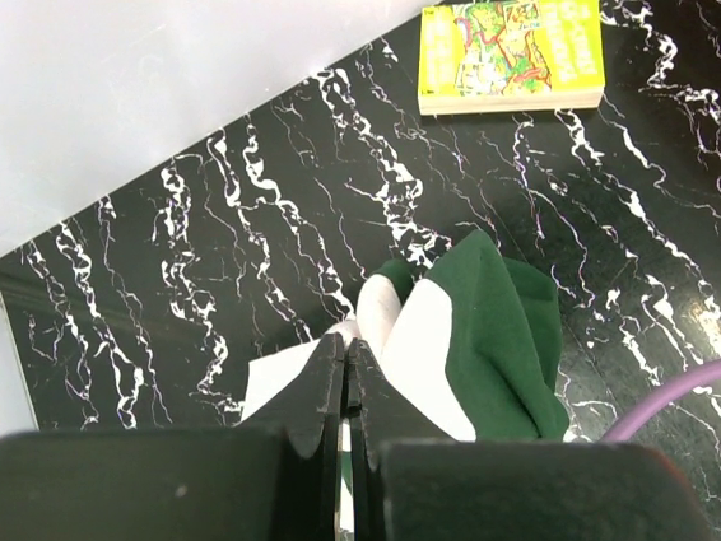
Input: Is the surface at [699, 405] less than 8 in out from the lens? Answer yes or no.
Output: No.
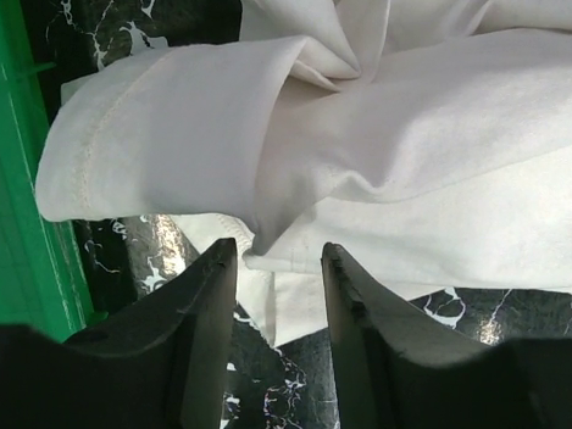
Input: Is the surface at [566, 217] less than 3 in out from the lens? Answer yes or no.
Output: No.
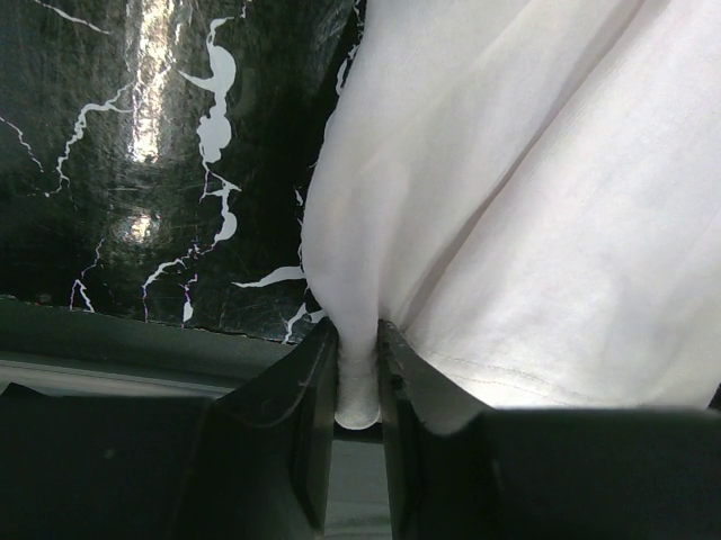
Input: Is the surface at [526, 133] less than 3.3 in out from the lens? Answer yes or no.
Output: No.
